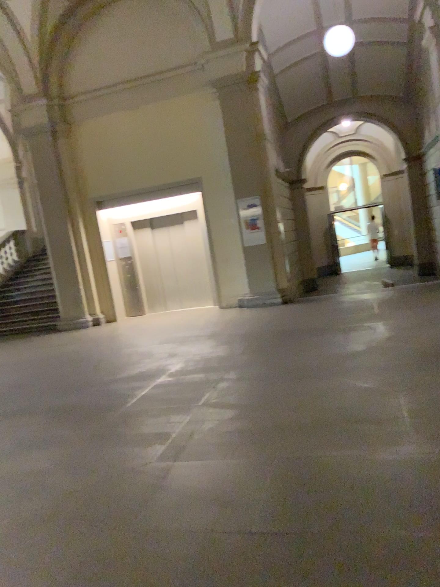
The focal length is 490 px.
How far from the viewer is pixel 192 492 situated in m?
2.62

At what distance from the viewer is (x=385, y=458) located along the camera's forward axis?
267 centimetres

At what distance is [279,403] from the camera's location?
381 centimetres

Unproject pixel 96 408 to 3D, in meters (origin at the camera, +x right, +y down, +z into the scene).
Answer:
(-1.13, 1.05, 4.40)

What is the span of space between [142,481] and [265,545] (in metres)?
1.00

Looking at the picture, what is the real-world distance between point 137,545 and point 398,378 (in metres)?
2.51

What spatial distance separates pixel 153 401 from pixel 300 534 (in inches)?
96.0

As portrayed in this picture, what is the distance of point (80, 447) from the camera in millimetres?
3533

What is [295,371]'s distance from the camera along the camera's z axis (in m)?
4.60

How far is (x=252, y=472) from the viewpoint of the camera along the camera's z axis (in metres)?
2.74

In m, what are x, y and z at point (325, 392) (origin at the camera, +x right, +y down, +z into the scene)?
(0.84, 0.80, 3.90)

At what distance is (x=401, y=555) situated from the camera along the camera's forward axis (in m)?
1.91

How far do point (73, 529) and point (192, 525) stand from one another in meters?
0.63

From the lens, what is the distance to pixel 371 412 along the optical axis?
3.33m

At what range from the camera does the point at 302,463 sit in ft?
9.04

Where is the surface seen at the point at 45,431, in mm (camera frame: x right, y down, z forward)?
(-1435, 1142, 3982)
